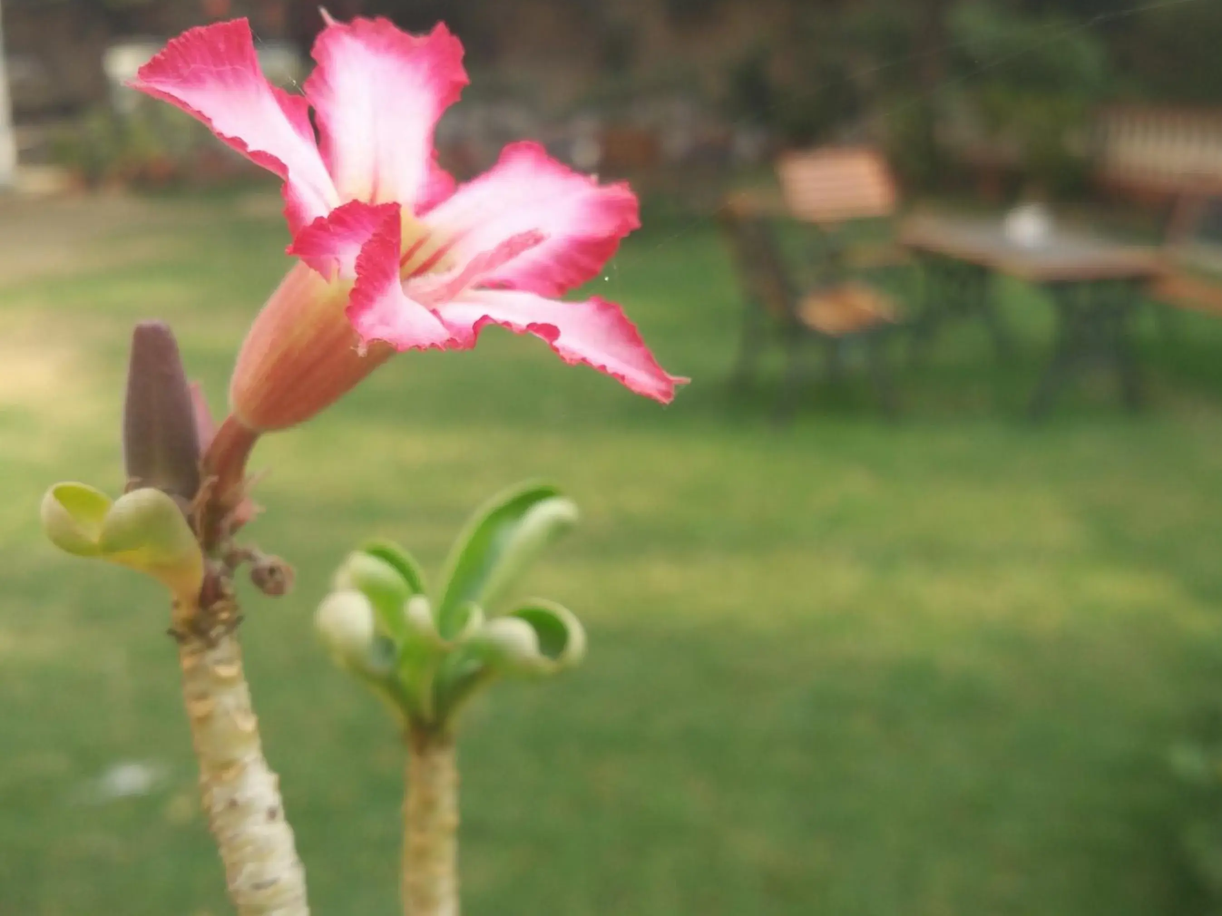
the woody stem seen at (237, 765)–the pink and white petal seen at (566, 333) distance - 5 cm.
